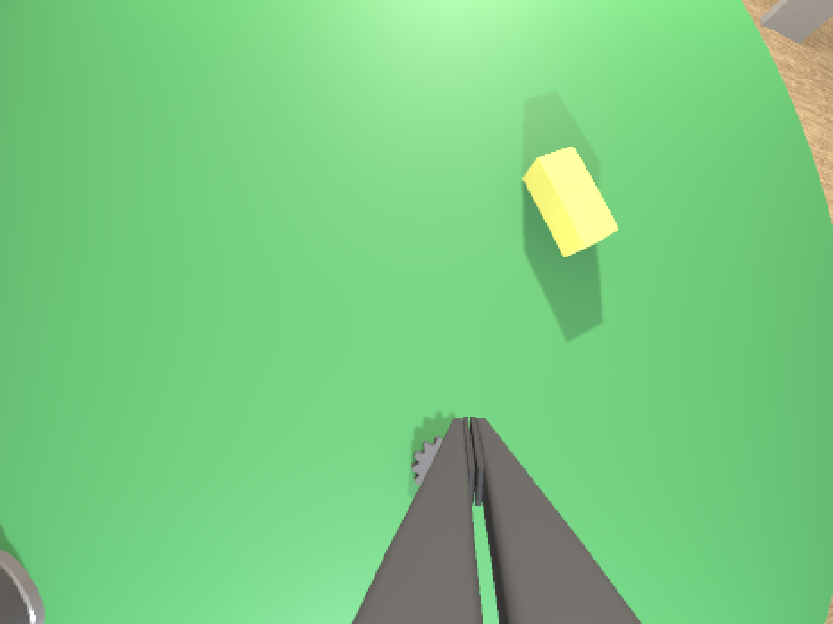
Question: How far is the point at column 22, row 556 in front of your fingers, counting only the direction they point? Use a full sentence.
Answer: In the pointing direction, the distance still to close between the jaws and the point at column 22, row 556 is 4.1 centimeters.

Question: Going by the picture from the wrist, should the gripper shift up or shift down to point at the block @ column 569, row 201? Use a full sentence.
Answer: In the camera picture, the jaws need to travel toward the block @ column 569, row 201 by going up.

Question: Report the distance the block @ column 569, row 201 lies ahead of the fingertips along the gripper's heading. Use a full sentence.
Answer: Ignoring sideways offset, the block @ column 569, row 201 is ahead of the fingertips along the tool axis by 18.0 centimeters.

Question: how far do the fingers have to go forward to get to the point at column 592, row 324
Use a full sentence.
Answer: The approach-axis offset between the TCP and the point at column 592, row 324 is 18.6 centimeters.

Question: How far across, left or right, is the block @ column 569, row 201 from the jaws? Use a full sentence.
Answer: The lateral offset of the block @ column 569, row 201 from the gripper fingertips is 8.3 centimeters right.

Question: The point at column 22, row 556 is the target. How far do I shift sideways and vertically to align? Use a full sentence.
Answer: To point right at the point at column 22, row 556, I need to shift 39.3 centimeters left and 21.4 centimeters down.

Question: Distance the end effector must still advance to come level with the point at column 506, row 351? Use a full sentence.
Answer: Depth-wise, along the approach, the point at column 506, row 351 lies in front of the fingers by 17.1 centimeters.

